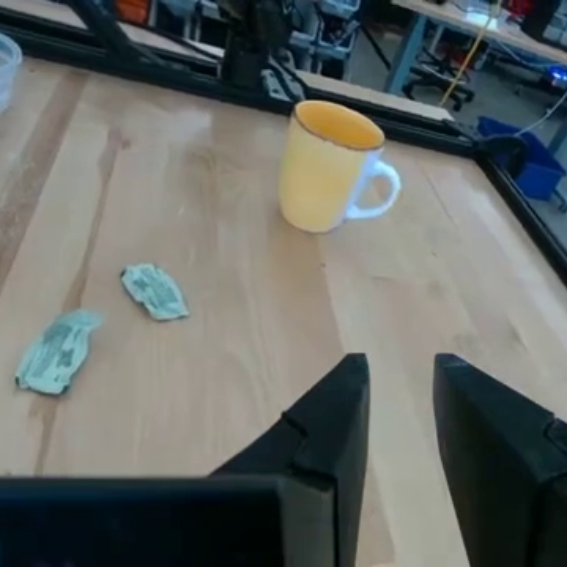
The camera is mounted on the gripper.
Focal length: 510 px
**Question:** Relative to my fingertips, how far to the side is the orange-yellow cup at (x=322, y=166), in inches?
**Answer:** 1.4 in left

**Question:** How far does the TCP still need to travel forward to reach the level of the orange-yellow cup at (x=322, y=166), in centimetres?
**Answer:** 35.1 cm

